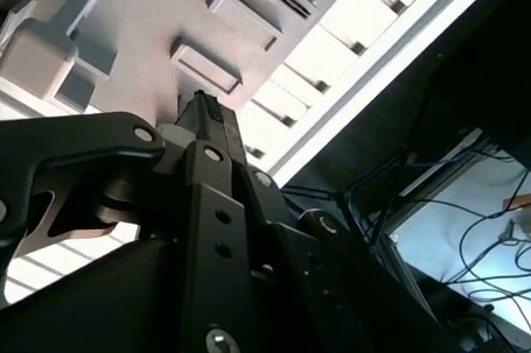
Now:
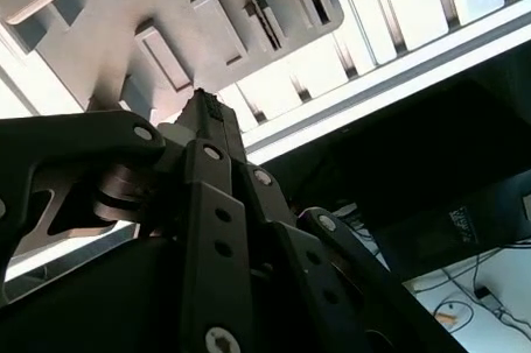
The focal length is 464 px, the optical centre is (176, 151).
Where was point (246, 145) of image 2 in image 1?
[318, 117]
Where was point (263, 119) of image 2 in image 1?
[325, 87]
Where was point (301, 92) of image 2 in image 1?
[353, 46]
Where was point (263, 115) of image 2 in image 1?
[324, 83]
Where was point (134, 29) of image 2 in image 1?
[168, 53]
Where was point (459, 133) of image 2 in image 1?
out of view
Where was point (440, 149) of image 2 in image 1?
out of view
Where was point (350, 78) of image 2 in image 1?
[399, 13]
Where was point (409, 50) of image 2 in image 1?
out of view
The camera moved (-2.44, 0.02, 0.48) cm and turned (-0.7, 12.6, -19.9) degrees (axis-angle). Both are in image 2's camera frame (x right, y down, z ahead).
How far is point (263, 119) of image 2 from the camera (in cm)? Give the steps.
In image 1: (325, 87)
Lens distortion: small
With the camera's turn undone = (325, 87) rotated by (0.7, -12.6, 19.9) degrees = (233, 119)
Parallax in x = 233 - 263 = -30 px
Pixels from centre = 233 - 176 = 57 px
Depth = (focal length * move right - pixels from centre * move ahead) / parallax = (464 * (-2.44) - 57 * 0.48) / (-30) = (-1132.16 - 27.36) / (-30) = -1159.52 / (-30) = 38.7 cm
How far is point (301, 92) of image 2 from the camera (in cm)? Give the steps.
In image 1: (353, 46)
Lens distortion: small
With the camera's turn undone = (353, 46) rotated by (0.7, -12.6, 19.9) degrees = (270, 93)
Parallax in x = 270 - 301 = -31 px
Pixels from centre = 270 - 176 = 94 px
Depth = (focal length * move right - pixels from centre * move ahead) / parallax = (464 * (-2.44) - 94 * 0.48) / (-31) = (-1132.16 - 45.12) / (-31) = -1177.28 / (-31) = 38.0 cm
